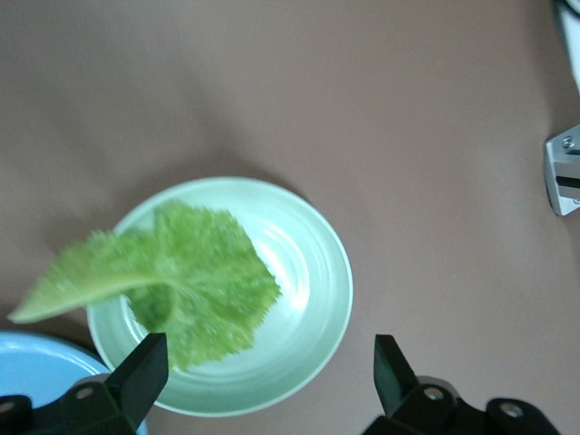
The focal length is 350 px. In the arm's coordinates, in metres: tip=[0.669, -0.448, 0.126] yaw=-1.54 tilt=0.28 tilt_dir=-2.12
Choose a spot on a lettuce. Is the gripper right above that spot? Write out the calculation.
Lettuce: pixel (196, 283)
Where the gripper would land: (244, 265)
Error right in the picture ≈ -0.037 m
Error up in the picture ≈ -0.008 m
Picture right, in the arm's axes = (cos(yaw), sin(yaw)) = (cos(-1.54), sin(-1.54)) = (0.031, -1.000)
Picture up, in the arm's axes = (-sin(yaw), cos(yaw)) = (1.000, 0.031)
Move = error right × picture right + error up × picture up = -0.037 × (0.031, -1.000) + (-0.008) × (1.000, 0.031) = (-0.009, 0.037) m
New position = tip + move = (0.669, -0.448) + (-0.009, 0.037) = (0.660, -0.411) m
Distance to move = √((-0.009)² + 0.037²) = 0.038 m
Lined up (within 0.02 m)? 0.038 ≥ 0.02, so no
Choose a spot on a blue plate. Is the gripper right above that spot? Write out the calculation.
Blue plate: pixel (41, 366)
Where the gripper would land: (244, 265)
Error right in the picture ≈ -0.158 m
Error up in the picture ≈ -0.068 m
Picture right, in the arm's axes = (cos(yaw), sin(yaw)) = (cos(-1.54), sin(-1.54)) = (0.031, -1.000)
Picture up, in the arm's axes = (-sin(yaw), cos(yaw)) = (1.000, 0.031)
Move = error right × picture right + error up × picture up = -0.158 × (0.031, -1.000) + (-0.068) × (1.000, 0.031) = (-0.073, 0.156) m
New position = tip + move = (0.669, -0.448) + (-0.073, 0.156) = (0.596, -0.292) m
Distance to move = √((-0.073)² + 0.156²) = 0.172 m
Lined up (within 0.02 m)? 0.172 ≥ 0.02, so no
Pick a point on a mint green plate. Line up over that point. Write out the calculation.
Mint green plate: pixel (301, 333)
Where the gripper would land: (244, 265)
Error right in the picture ≈ 0.046 m
Error up in the picture ≈ -0.066 m
Picture right, in the arm's axes = (cos(yaw), sin(yaw)) = (cos(-1.54), sin(-1.54)) = (0.031, -1.000)
Picture up, in the arm's axes = (-sin(yaw), cos(yaw)) = (1.000, 0.031)
Move = error right × picture right + error up × picture up = 0.046 × (0.031, -1.000) + (-0.066) × (1.000, 0.031) = (-0.065, -0.048) m
New position = tip + move = (0.669, -0.448) + (-0.065, -0.048) = (0.604, -0.496) m
Distance to move = √((-0.065)² + (-0.048)²) = 0.081 m
Lined up already (within 0.02 m)? 0.081 ≥ 0.02, so no
